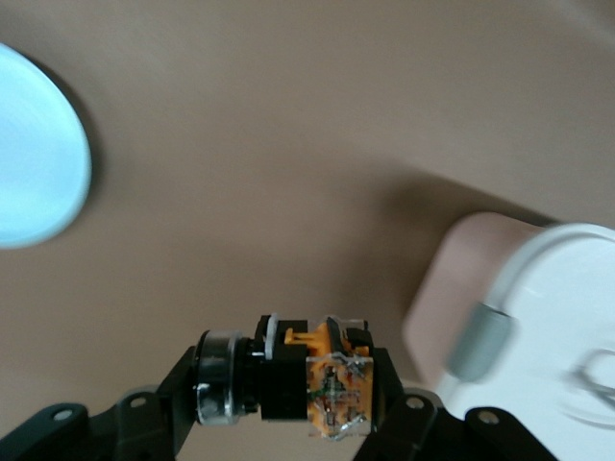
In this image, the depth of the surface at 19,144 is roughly 34.3 cm.
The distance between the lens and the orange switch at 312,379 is 13.3 cm.
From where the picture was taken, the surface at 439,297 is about 39.6 cm away.
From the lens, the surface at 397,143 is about 38.9 cm away.
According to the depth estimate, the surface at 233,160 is 37.5 cm from the camera.
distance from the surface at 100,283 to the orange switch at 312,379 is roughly 35.0 cm
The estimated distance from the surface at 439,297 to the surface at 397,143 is 16.9 cm.
